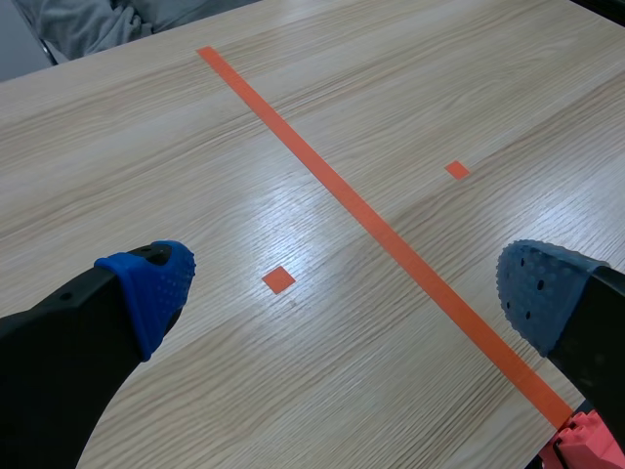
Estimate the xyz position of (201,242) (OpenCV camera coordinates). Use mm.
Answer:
(-98, 1, 329)

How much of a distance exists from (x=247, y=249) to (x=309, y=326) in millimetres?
85

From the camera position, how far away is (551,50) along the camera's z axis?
1.596 ft

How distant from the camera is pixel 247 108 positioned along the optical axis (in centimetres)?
41.4

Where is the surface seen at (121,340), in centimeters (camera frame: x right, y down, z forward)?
(-4.3, 2.2, 8.5)

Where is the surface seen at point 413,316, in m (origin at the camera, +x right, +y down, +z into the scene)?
(0.077, 0.058, 0.301)

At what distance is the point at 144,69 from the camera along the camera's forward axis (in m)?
0.441

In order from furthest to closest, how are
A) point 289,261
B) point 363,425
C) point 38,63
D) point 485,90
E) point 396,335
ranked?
point 38,63, point 485,90, point 289,261, point 396,335, point 363,425

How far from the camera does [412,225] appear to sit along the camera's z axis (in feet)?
1.131

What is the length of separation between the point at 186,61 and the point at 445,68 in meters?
0.310

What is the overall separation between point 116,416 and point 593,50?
2.146 ft

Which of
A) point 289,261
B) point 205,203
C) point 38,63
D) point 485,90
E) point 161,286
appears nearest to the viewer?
point 161,286

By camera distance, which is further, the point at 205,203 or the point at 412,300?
the point at 205,203

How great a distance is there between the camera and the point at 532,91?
1.457 feet

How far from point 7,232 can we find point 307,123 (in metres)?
0.293

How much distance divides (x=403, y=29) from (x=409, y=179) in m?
0.252

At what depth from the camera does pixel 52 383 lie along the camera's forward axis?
0.068 m

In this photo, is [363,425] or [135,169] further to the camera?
[135,169]

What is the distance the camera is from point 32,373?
64 mm

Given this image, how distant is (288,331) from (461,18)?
1.596ft

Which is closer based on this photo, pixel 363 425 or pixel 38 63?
pixel 363 425

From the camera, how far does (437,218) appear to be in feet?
1.146

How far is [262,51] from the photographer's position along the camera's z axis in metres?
0.466
